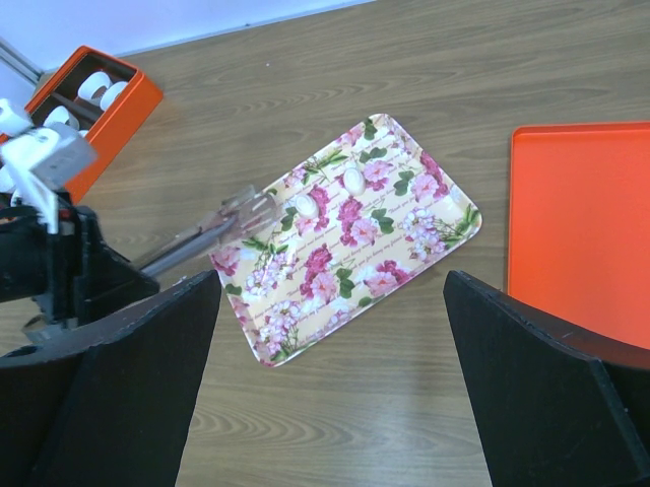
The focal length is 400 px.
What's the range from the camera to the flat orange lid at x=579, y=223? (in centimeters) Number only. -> 41
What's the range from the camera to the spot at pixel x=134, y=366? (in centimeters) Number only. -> 9
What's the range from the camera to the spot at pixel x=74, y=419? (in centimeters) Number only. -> 7
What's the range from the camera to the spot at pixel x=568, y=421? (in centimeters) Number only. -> 7
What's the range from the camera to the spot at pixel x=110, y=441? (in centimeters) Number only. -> 8
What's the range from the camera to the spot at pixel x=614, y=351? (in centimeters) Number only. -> 7
